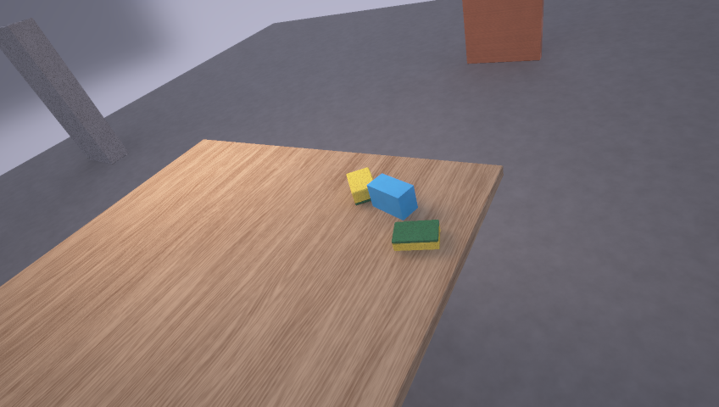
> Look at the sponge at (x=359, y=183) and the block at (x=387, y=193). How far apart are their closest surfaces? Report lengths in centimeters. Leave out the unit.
0.7
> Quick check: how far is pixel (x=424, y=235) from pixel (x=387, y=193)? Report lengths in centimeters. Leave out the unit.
12.2
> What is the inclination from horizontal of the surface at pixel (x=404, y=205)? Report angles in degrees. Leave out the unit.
89
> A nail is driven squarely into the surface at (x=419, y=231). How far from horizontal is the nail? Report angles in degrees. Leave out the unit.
90
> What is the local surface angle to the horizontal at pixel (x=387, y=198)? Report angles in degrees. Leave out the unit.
89
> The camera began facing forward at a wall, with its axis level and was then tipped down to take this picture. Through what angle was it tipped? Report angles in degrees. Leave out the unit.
37
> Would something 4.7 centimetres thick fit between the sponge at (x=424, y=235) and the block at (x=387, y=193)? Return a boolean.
False
